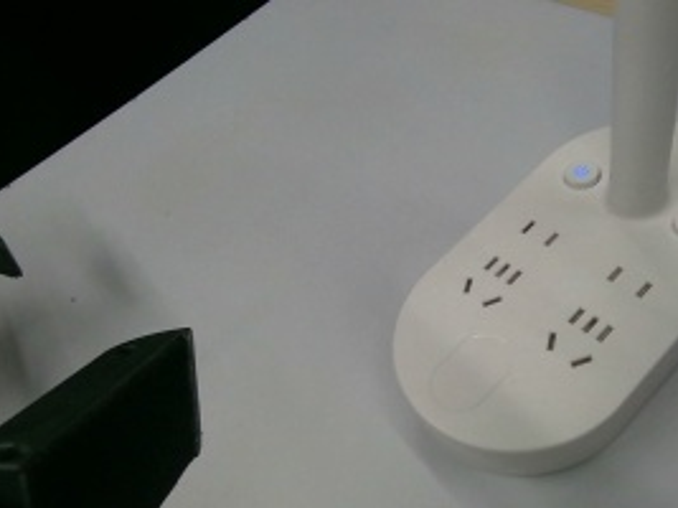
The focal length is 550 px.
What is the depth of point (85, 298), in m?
0.351
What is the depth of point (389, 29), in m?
0.419
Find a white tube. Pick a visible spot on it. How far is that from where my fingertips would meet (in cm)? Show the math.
Where the fingertips would meet: pixel (449, 336), depth ≈ 11.2 cm
White tube: pixel (636, 176), depth ≈ 21.0 cm
Ahead = object depth - fingertip depth = 21.0 - 11.2 = 9.8 cm
Right of the fingertips ≈ 7.9 cm
Down from the fingertips ≈ -5.5 cm
Straight-line distance = sqrt(ahead^2 + right^2 + down^2) = sqrt(9.8^2 + 7.9^2 + (-5.5)^2) = 13.7 cm
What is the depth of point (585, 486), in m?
0.205
